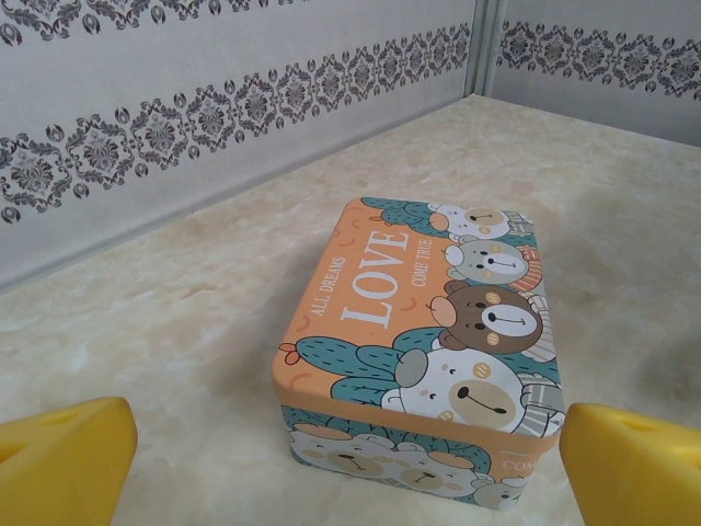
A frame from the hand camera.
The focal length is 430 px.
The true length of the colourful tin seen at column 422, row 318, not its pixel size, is 180 millimeters.
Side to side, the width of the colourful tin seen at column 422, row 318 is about 128 millimeters.
